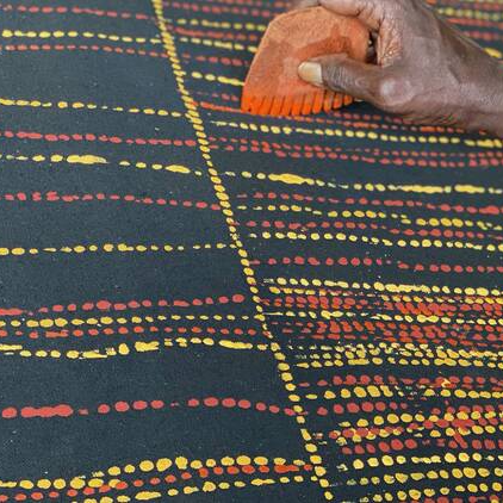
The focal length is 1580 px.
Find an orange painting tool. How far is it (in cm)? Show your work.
Location: (295, 50)
Edge pixels: (246, 111), (347, 17)
Apparent size = sqrt((347 - 246)**2 + (111 - 17)**2) = 138 px
Real size ~ 10.5 cm
Distance = focal length * real size / apparent size = 1580 * 10.5 / 138 = 120.2 cm
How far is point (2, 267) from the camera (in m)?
1.080
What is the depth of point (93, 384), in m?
1.041
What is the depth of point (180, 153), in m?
1.171
